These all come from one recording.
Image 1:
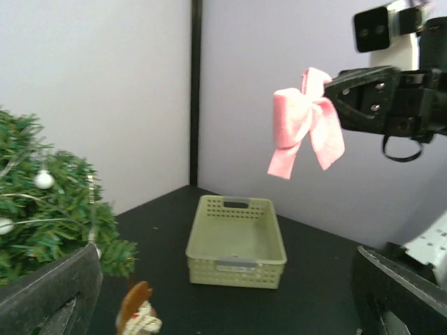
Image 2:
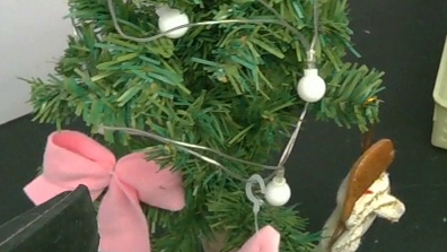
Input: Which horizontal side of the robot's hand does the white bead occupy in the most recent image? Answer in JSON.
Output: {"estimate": "right"}
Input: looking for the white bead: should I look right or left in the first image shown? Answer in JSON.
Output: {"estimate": "left"}
